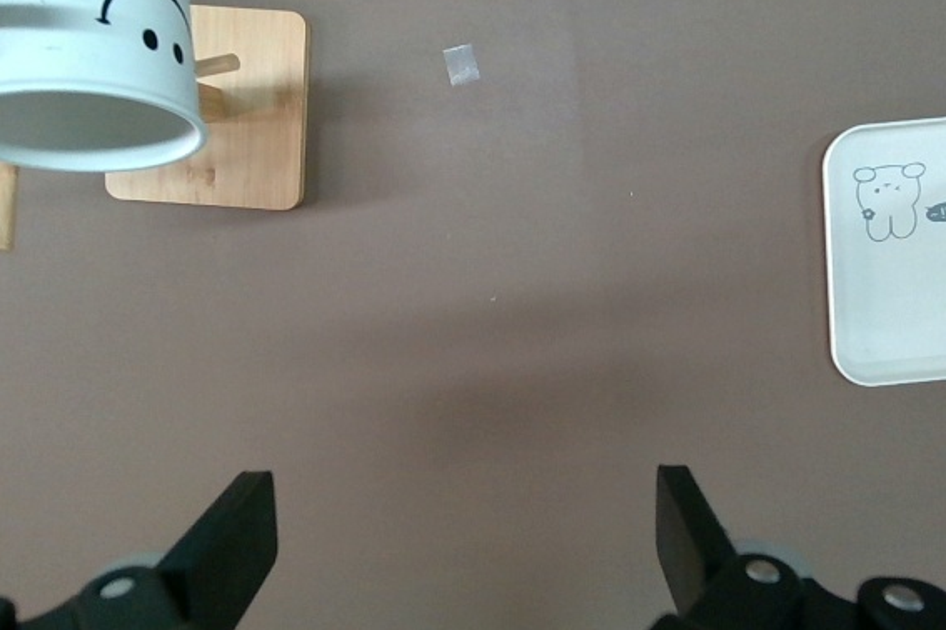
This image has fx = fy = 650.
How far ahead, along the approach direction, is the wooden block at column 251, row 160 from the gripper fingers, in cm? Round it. 37
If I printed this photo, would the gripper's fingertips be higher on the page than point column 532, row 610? yep
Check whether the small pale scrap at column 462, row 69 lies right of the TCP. nope
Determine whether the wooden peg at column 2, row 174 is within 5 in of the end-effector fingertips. nope
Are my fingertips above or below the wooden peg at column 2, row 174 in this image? below
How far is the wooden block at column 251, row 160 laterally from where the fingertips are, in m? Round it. left 0.20
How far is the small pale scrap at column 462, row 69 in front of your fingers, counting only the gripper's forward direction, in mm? 379
